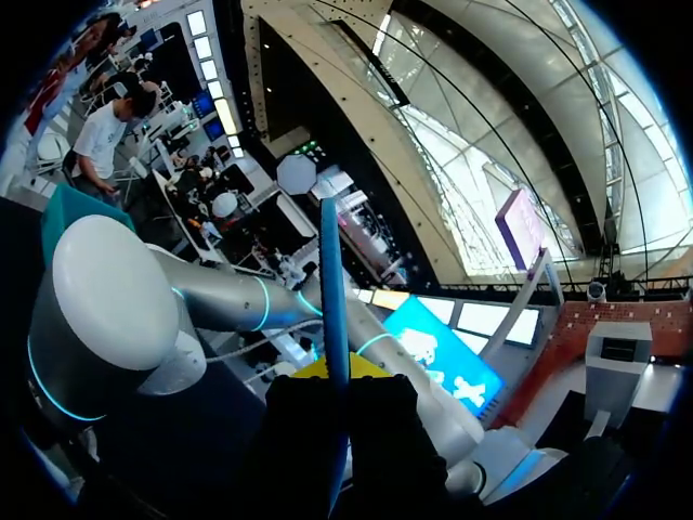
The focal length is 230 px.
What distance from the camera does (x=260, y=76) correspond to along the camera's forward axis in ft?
15.54

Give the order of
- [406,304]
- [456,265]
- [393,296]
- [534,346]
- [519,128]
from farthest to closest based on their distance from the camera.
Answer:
[393,296], [456,265], [519,128], [534,346], [406,304]

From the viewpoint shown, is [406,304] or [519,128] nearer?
[406,304]

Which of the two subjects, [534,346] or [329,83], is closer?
[534,346]

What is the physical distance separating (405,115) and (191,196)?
512.7 cm

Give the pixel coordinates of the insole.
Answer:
[335,282]

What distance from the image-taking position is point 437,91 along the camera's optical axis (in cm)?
368.8

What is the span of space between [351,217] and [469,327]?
4.69m

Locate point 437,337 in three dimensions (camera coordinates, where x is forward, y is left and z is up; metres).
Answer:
(1.478, -0.661, -0.512)

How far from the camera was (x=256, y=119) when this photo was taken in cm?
574.0

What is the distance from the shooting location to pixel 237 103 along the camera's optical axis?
211.33 inches

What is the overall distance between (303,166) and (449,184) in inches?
136.99

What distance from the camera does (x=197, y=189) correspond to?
2.20 metres

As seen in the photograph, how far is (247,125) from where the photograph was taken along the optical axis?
599.4 cm

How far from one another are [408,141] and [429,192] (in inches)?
57.13

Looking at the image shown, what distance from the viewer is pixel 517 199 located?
1.63m

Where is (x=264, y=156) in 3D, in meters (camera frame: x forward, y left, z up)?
(6.368, 2.534, 3.440)

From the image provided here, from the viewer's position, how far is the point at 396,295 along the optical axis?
6718 mm
